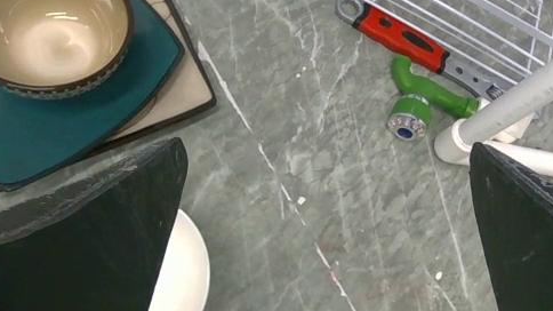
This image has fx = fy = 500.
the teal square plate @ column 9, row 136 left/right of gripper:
Left.
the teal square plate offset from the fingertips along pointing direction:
114 millimeters.
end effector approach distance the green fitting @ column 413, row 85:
243 millimeters.
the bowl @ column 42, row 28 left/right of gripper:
Left.
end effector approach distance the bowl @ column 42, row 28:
197 millimeters.
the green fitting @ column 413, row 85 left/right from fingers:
Right: 71 millimeters.
